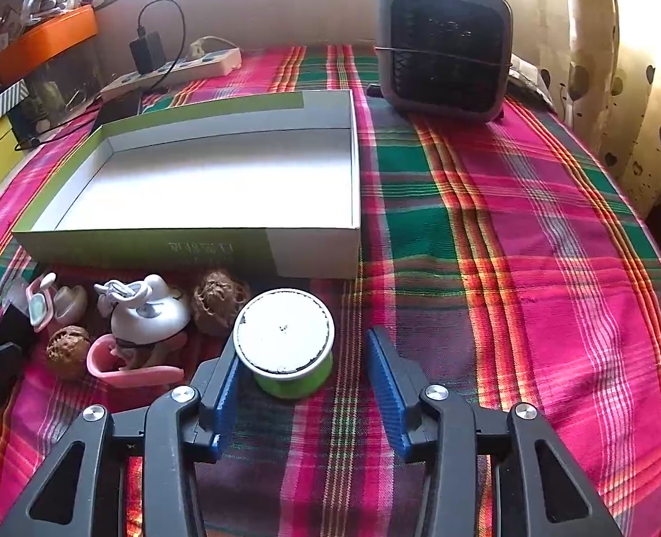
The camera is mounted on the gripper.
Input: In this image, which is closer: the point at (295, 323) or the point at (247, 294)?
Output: the point at (295, 323)
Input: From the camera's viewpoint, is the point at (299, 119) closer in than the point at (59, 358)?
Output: no
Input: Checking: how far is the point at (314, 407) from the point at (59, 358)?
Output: ~12.0 cm
